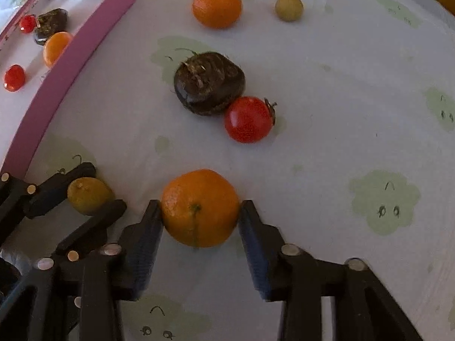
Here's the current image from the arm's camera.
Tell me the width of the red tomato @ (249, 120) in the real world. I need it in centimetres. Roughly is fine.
3 centimetres wide.
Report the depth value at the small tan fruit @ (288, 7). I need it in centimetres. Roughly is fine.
Estimated at 15 centimetres.
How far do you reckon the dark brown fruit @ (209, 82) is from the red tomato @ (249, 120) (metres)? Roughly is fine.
Around 0.03 metres.
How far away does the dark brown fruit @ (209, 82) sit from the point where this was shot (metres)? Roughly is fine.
Close to 0.13 metres.
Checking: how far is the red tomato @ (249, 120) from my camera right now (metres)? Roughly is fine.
0.13 metres or so.
